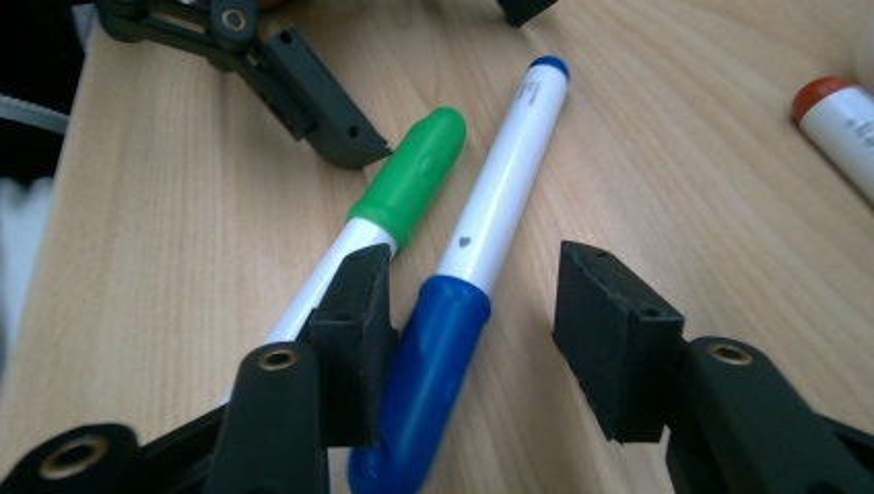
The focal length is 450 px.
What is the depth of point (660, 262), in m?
0.12
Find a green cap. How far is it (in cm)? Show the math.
Position in the image: (392, 204)
Opposite edges: (390, 156), (437, 186)
Size in pixels = √((437 - 390)² + (186 - 156)²) = 56 px
Physical size ≈ 1.5 cm
Distance from the camera = focal length × physical size / size in pixels = 450 × 1.5 / 56 = 12.1 cm
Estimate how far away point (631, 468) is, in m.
0.09
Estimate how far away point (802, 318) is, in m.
0.11
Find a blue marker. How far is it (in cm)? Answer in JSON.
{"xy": [390, 466], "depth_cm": 7.8}
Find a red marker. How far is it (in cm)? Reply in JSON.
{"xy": [833, 106], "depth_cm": 12.7}
